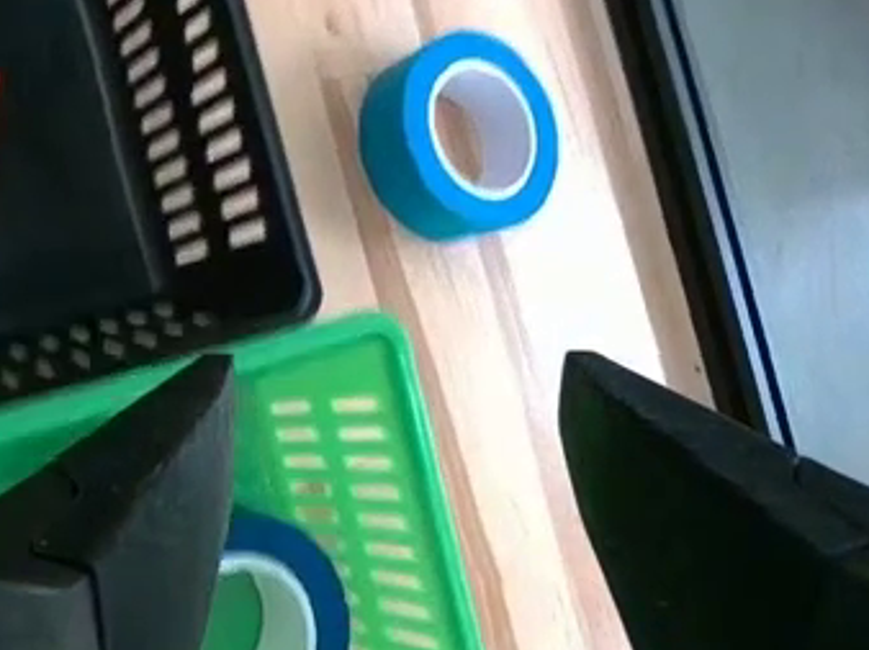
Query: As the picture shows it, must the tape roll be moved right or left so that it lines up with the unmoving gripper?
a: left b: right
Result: b
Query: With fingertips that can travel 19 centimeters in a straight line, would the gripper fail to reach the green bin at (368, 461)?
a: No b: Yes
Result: a
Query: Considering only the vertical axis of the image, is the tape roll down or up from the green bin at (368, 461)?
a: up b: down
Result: b
